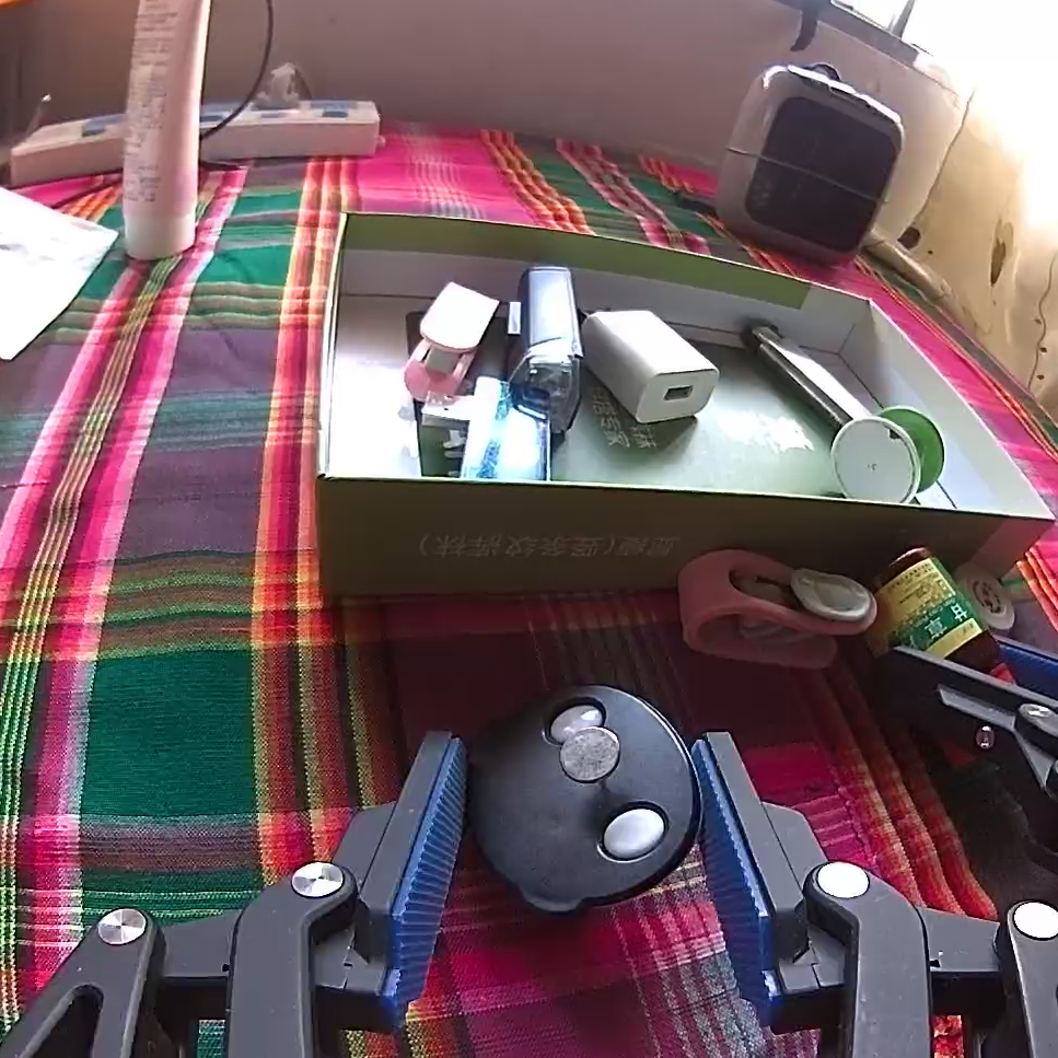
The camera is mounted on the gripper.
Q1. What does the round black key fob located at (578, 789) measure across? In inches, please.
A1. 1.6 in

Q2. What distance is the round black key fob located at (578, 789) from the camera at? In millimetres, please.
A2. 114 mm

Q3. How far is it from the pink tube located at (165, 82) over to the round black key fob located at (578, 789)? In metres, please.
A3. 0.280 m

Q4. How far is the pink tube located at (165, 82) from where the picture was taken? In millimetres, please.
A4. 169 mm

